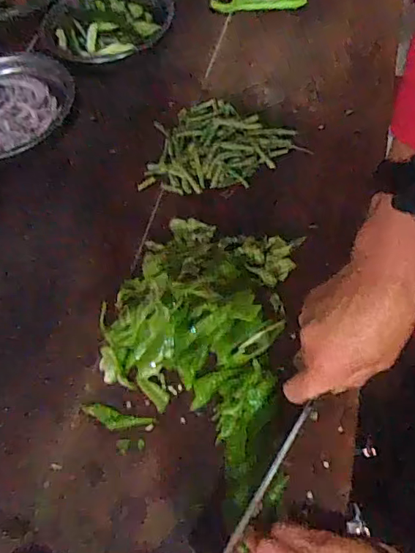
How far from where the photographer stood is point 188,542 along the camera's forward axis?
0.418 meters

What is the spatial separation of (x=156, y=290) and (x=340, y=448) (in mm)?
224

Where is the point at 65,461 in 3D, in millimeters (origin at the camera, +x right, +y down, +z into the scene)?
(-128, 168, 466)

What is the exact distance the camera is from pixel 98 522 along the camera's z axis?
1.438 ft

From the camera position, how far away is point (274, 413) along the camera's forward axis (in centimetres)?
45.1

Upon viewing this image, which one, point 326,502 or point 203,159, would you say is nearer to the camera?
point 326,502

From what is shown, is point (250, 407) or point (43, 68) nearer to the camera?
point (250, 407)

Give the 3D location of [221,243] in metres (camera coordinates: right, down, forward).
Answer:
(0.016, -0.036, 0.541)

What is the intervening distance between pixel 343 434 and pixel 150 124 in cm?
43.5

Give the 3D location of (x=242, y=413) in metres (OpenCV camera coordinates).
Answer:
(0.033, 0.124, 0.455)

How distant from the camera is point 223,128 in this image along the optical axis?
624 millimetres

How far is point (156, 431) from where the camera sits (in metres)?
0.470

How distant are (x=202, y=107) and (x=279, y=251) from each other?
247mm

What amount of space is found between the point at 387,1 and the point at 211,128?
1.807 ft

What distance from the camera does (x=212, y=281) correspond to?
0.508m

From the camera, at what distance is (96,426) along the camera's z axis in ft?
1.563

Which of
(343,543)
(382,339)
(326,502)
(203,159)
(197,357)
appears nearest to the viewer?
(382,339)

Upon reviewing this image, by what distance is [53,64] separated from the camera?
666mm

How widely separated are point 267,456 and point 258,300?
149 mm

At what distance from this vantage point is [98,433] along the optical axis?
474 millimetres

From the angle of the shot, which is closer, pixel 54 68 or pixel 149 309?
pixel 149 309

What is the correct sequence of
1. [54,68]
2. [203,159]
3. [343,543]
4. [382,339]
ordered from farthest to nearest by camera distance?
[54,68], [203,159], [343,543], [382,339]
